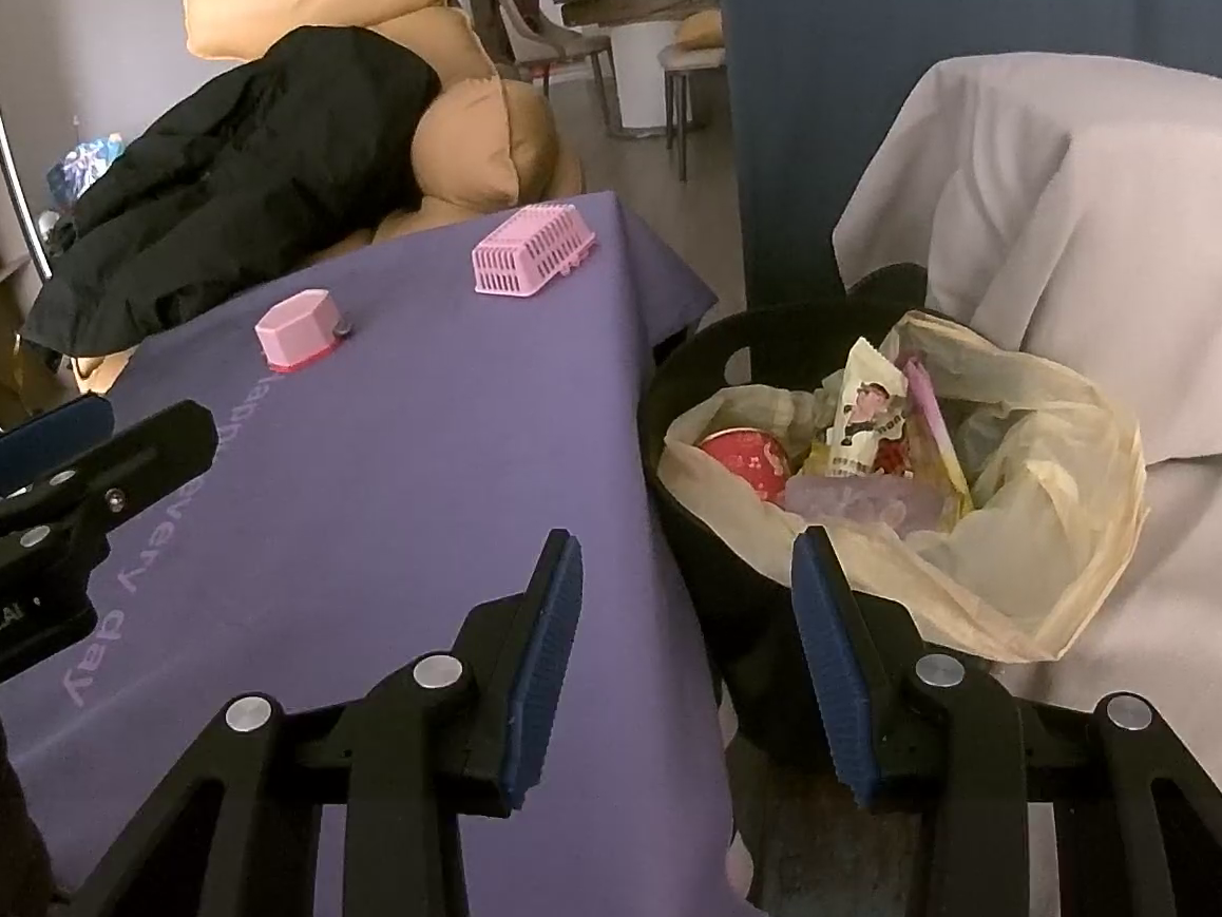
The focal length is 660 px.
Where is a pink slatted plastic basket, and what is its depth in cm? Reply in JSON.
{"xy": [539, 245], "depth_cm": 42.4}
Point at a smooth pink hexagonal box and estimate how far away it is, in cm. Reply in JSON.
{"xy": [305, 326], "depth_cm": 40.0}
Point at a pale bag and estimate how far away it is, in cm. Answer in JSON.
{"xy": [1009, 588], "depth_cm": 22.7}
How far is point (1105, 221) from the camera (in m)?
0.256
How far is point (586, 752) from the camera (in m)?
0.179
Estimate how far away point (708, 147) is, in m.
2.599
